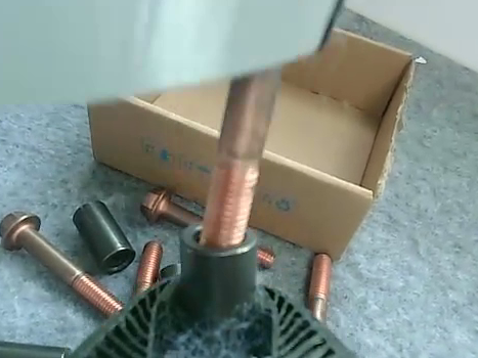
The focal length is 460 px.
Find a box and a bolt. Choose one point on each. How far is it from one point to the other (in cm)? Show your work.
Box: pixel (336, 125), depth ≈ 33.2 cm
Bolt: pixel (19, 233), depth ≈ 21.9 cm
Offset in the image plane ≈ 18.6 cm
Depth offset = 33.2 - 21.9 = 11.3 cm
Straight-line distance = sqrt(offset in the image plane^2 + depth offset^2) = sqrt(18.6^2 + 11.3^2) = 21.8 cm
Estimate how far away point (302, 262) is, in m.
0.248
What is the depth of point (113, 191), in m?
0.260
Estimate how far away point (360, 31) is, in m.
0.446
